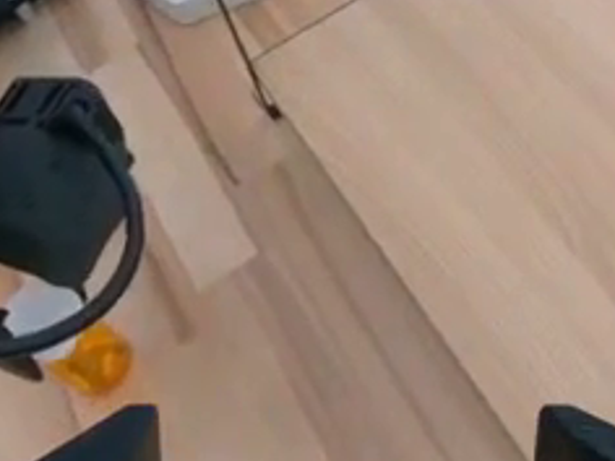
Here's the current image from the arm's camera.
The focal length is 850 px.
Distance of point (353, 386) from the lens? Round it. Answer: About 17 in
Point (472, 22) and point (506, 352): which one is nearer to the camera? Answer: Point (506, 352)
If I drew a straight line from point (56, 6) to point (50, 118), how long would it be? Round it. Answer: About 14 in
Report the depth value at point (556, 441). Round it. Answer: About 4 in
is point (56, 6) more distant from the lens than point (50, 118) Answer: Yes
Based on this photo, what's the distance between point (472, 22) and point (353, 386)? Round it. Answer: About 8 in
Estimate how far from the lens point (470, 147) is. Round it. Answer: About 17 in
